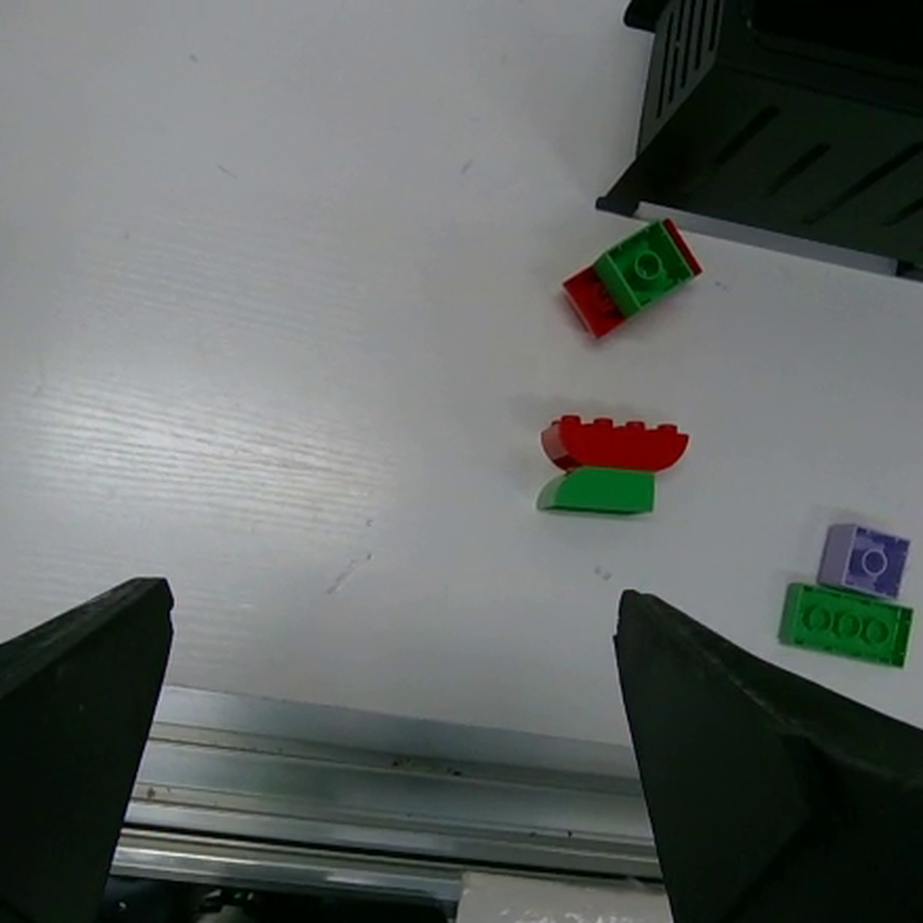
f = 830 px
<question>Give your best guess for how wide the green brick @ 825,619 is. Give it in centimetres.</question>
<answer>My estimate is 3.2 centimetres.</answer>
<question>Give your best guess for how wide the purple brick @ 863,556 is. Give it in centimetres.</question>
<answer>My estimate is 3.8 centimetres.</answer>
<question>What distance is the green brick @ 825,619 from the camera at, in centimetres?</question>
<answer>The camera is 41.3 centimetres from the green brick @ 825,619.</answer>
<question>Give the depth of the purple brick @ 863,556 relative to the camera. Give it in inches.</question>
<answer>15.9 inches or so.</answer>
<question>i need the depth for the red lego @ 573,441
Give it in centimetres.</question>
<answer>Approximately 37.8 centimetres.</answer>
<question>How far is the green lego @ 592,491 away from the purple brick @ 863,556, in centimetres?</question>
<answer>Best guess: 14.5 centimetres.</answer>
